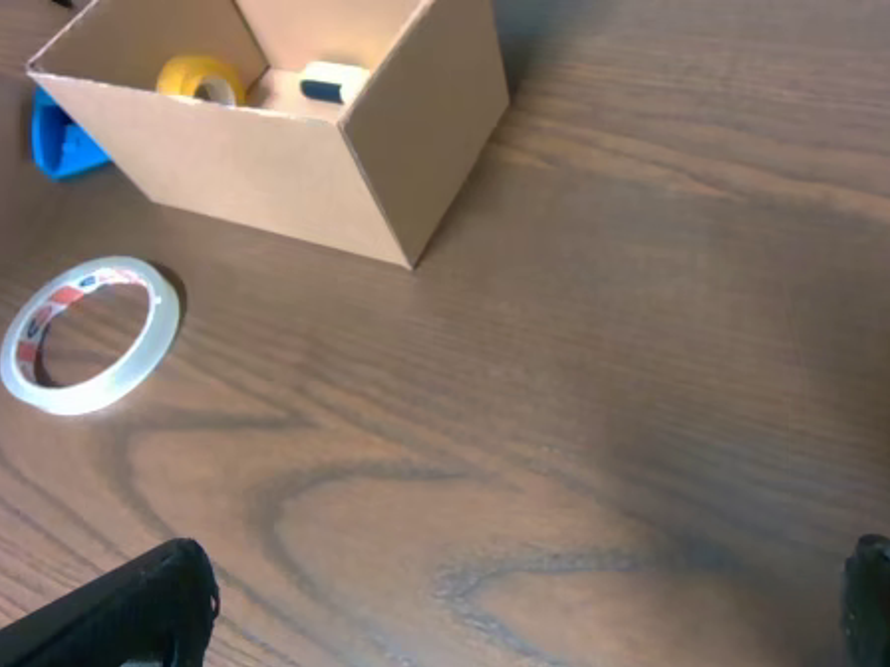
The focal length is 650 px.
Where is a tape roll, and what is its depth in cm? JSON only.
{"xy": [88, 396], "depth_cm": 32.6}
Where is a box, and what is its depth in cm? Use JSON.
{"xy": [336, 175], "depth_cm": 28.9}
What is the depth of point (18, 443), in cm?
32.5
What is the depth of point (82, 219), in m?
0.401
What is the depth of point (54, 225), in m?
0.402
